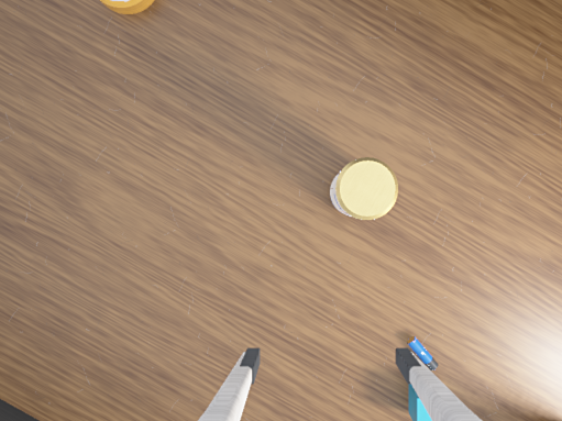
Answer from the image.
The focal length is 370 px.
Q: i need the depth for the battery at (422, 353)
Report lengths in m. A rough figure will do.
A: Somewhere near 0.49 m.
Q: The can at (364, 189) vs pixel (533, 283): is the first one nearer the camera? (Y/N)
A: Y
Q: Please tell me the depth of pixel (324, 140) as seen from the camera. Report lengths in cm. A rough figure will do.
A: Depth: 51 cm.
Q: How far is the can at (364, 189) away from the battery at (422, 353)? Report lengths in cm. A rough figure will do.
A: About 26 cm.
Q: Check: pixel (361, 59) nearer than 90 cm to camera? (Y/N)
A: Y
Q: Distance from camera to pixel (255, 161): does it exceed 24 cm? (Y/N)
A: Y
